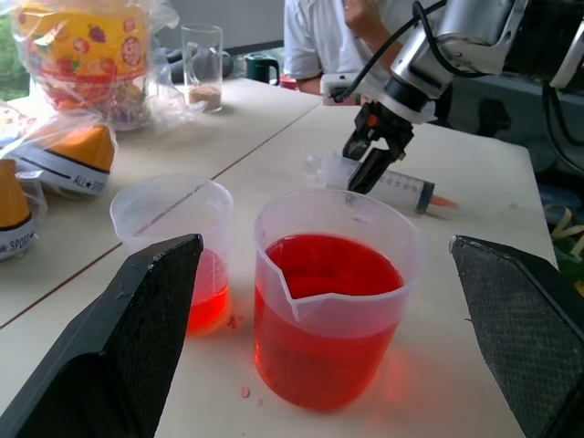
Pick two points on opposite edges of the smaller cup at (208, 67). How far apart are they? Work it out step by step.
Real span ≈ 6.3 cm
Edges: (183, 67), (222, 67)
Span in the image = 222 − 183 = 39 px
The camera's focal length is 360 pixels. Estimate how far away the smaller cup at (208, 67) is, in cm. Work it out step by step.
Depth = focal length × real span / span in the image = 360 × 6.3 / 39 = 58.2 cm
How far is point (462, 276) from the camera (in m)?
0.092
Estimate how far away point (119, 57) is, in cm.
44.4
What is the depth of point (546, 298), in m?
0.065
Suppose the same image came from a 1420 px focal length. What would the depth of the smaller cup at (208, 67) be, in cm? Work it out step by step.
Depth = focal length × real span / span in the image = 1420 × 6.3 / 39 = 229.4 cm
